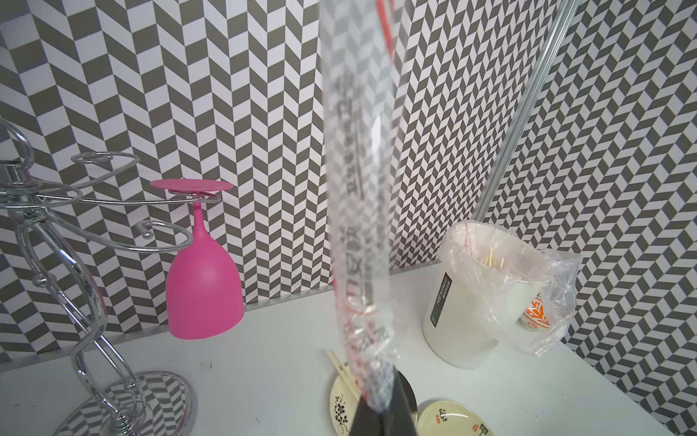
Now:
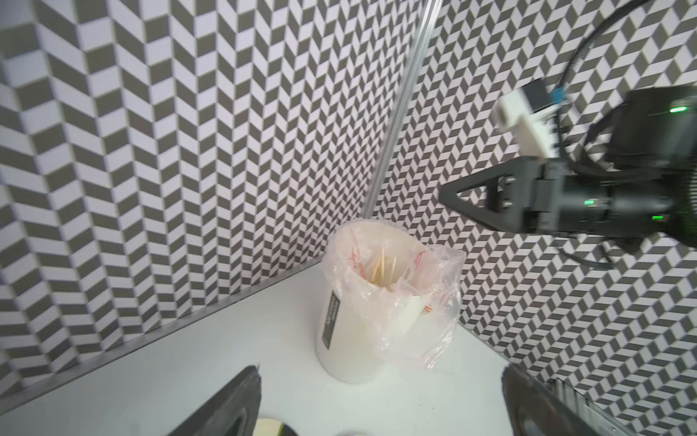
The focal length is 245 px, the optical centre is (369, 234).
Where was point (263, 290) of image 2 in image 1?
[381, 277]
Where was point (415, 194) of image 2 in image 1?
[530, 210]
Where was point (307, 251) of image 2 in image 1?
[417, 254]
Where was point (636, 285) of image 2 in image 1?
out of view
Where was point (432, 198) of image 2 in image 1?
[551, 215]
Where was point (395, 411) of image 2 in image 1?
[496, 403]
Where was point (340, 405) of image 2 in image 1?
[442, 378]
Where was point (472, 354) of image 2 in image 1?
[593, 386]
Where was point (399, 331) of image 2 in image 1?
[507, 310]
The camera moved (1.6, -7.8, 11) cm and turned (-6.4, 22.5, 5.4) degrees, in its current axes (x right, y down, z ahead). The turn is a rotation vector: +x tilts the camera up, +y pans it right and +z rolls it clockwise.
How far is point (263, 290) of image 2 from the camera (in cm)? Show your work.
In image 1: (381, 277)
Lens distortion: small
Without the rotation = (381, 277) rotated by (6.4, -22.5, -5.4) degrees = (285, 254)
Parallax in y = 254 − 290 = -36 px
Pixels from centre = 254 − 234 = 20 px
Depth = (focal length × move down − pixels from centre × move ahead) / parallax = (245 × (-7.8) − 20 × 11) / (-36) = (-1911 − 220) / (-36) = -2131 / (-36) = 59.2 cm
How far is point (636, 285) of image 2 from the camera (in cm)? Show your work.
In image 1: out of view, so can't triangulate
Depth by eye ≈ 51.5 cm
